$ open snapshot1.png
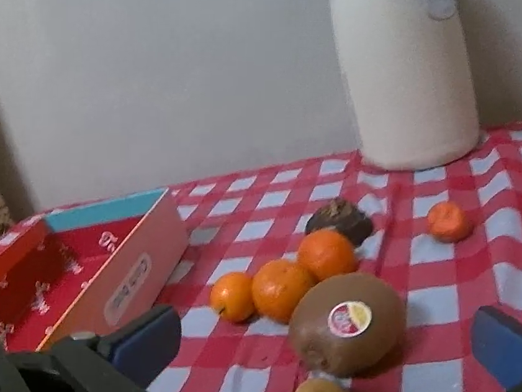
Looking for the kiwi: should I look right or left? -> right
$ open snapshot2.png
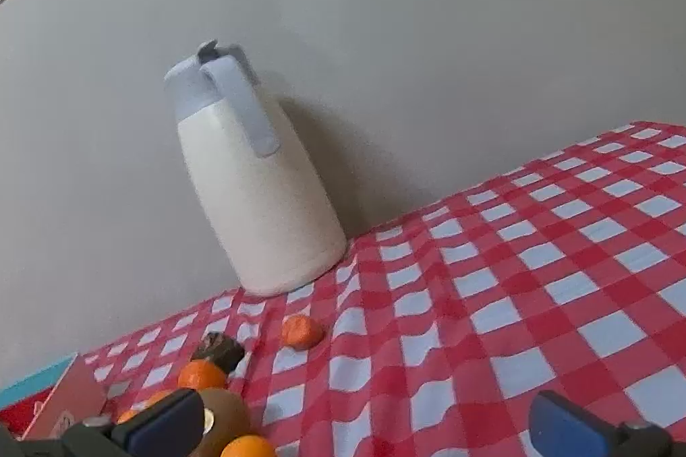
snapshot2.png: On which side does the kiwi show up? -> left
